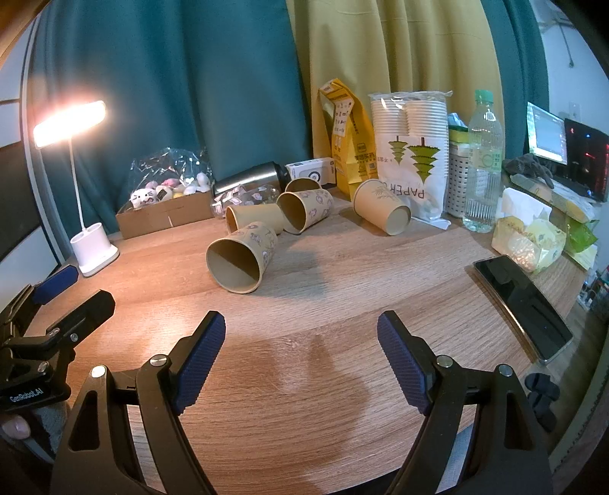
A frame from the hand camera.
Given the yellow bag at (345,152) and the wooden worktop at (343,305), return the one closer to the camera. wooden worktop
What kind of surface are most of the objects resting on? A wooden desk or tabletop
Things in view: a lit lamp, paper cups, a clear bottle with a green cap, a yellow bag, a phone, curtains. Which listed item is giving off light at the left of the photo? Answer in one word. Lamp
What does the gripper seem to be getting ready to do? It seems to be getting ready to pick up or tidy the items lying on their sides.
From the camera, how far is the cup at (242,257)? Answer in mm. 303
